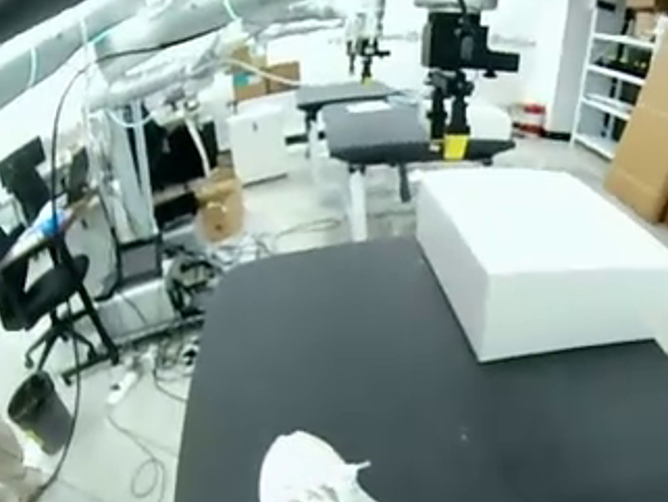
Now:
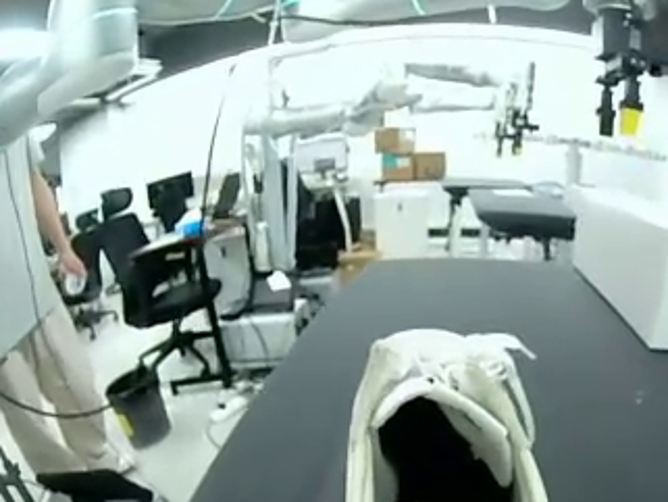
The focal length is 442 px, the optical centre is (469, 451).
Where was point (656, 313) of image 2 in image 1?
[482, 334]
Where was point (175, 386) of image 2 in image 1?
[67, 376]
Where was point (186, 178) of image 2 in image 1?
[34, 145]
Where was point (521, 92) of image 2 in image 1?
[370, 20]
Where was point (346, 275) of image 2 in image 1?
[208, 217]
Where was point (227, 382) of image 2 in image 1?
[115, 358]
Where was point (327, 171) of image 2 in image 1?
[177, 102]
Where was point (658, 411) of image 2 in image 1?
[482, 443]
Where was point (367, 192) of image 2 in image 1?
[220, 115]
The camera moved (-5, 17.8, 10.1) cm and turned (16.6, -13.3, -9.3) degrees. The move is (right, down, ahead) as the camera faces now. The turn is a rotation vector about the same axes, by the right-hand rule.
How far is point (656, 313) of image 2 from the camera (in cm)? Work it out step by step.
Match in image 1: (482, 334)
Lens distortion: too large to triangulate
Depth ≈ 44.0 cm
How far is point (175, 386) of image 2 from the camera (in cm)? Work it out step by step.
Match in image 1: (67, 376)
Lens distortion: too large to triangulate
Depth ≈ 182.8 cm
